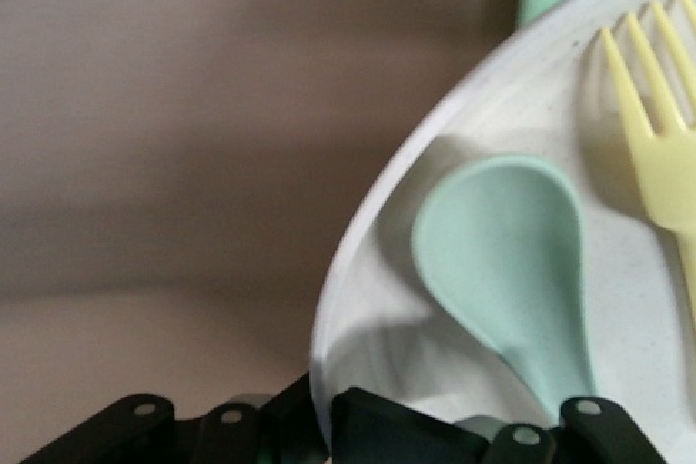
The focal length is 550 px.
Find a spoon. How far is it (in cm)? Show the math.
Position in the image: (508, 260)
Edge pixels: (470, 333), (579, 225)
Span in pixels = √((579 − 470)² + (333 − 225)²) = 153 px
Physical span ≈ 3.8 cm
Distance from the camera = focal length × physical span ÷ span in pixels = 550 × 3.8 ÷ 153 = 13.7 cm
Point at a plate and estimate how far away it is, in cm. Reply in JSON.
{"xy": [515, 103], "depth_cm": 12.5}
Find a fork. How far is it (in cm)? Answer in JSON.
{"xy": [693, 210], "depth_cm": 13.6}
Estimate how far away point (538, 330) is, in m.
0.142
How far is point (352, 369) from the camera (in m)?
0.139
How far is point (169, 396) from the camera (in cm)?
23.4
